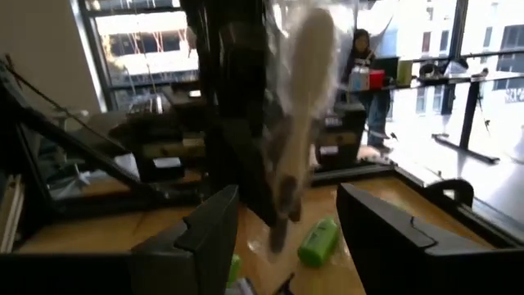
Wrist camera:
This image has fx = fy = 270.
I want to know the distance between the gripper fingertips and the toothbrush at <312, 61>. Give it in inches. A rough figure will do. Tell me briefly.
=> Measured from the fingertips, the toothbrush at <312, 61> is 2 inches away.
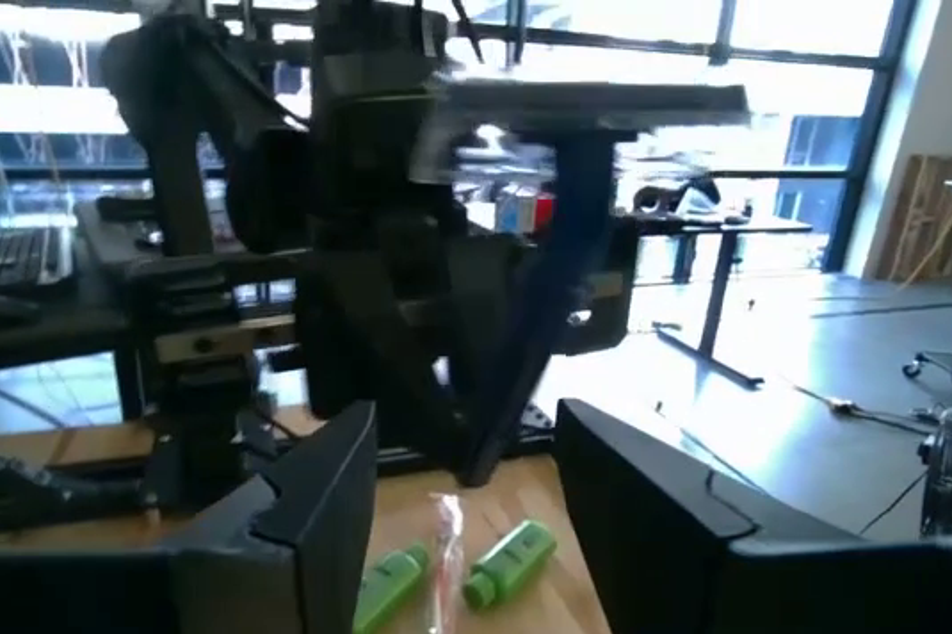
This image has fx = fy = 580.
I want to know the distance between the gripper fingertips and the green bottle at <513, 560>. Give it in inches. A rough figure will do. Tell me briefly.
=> Measured from the fingertips, the green bottle at <513, 560> is 16 inches away.
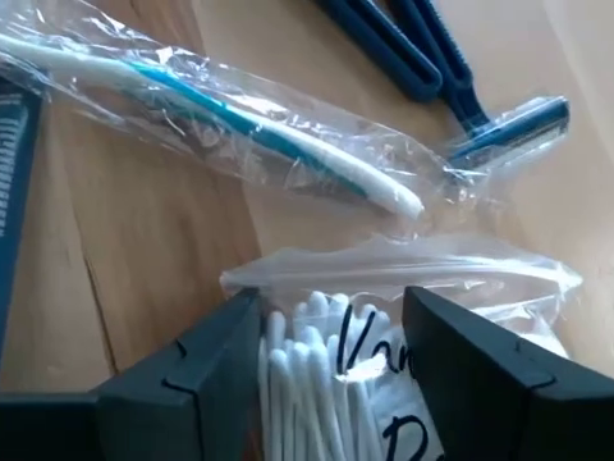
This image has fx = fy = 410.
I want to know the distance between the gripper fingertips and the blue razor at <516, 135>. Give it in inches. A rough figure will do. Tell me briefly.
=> Measured from the fingertips, the blue razor at <516, 135> is 3 inches away.
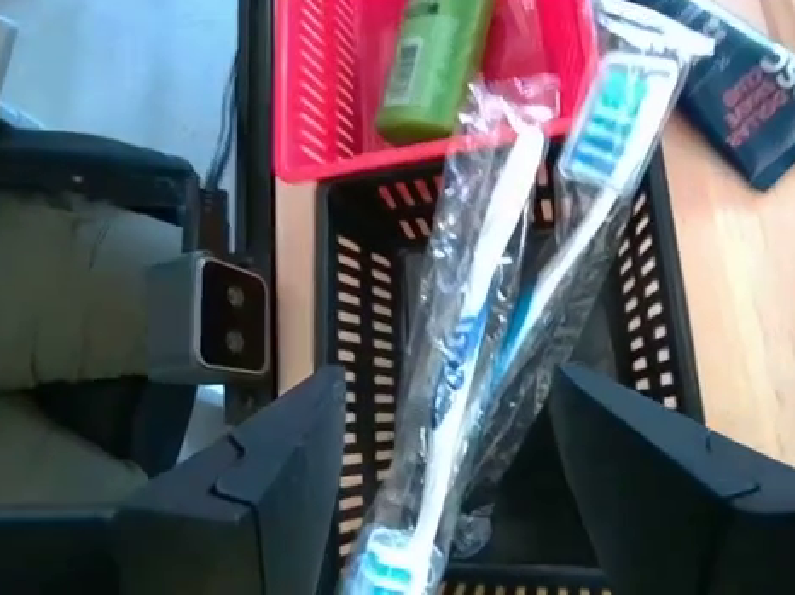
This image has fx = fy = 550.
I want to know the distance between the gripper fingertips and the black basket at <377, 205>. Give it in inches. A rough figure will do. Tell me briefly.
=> Measured from the fingertips, the black basket at <377, 205> is 4 inches away.
